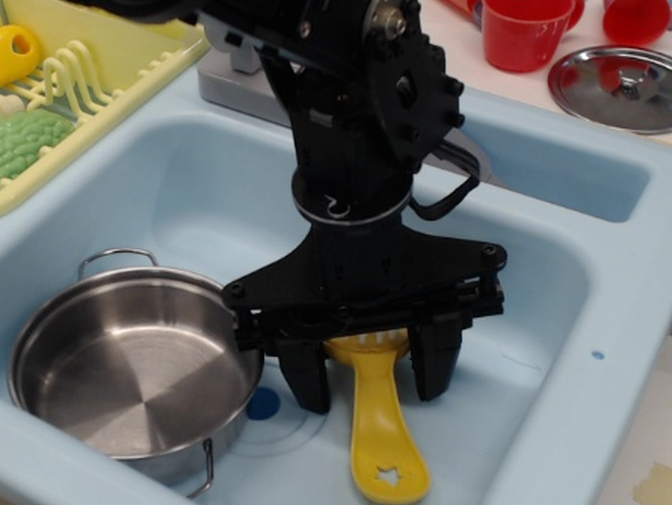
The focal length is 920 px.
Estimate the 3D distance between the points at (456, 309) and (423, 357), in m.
0.037
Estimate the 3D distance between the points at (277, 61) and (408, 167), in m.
0.051
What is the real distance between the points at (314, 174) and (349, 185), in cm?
1.4
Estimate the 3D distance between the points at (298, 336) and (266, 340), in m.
0.017
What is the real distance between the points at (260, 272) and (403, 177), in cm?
7.1
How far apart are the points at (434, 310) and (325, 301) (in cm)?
4.3
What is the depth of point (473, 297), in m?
0.341
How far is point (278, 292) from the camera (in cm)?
33.3
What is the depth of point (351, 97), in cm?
27.4
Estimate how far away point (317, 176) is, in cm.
29.2
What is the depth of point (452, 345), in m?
0.342
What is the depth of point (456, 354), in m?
0.347
